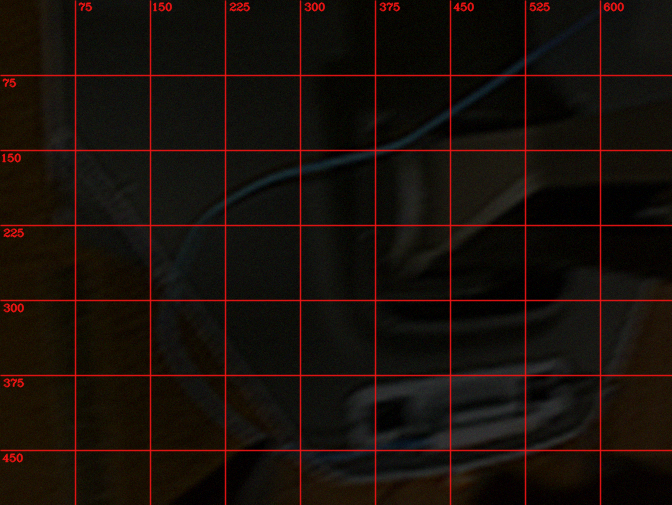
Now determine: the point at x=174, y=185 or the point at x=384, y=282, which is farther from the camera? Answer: point at x=384, y=282
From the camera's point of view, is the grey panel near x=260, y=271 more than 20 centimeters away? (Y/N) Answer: Y
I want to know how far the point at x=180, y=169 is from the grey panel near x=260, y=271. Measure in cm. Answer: 10
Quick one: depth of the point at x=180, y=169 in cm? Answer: 36
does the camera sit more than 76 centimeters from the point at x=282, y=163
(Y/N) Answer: N
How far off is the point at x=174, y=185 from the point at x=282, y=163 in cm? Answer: 8
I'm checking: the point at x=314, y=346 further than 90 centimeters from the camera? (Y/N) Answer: N
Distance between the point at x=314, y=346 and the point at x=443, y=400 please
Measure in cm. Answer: 12
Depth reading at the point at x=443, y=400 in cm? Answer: 41
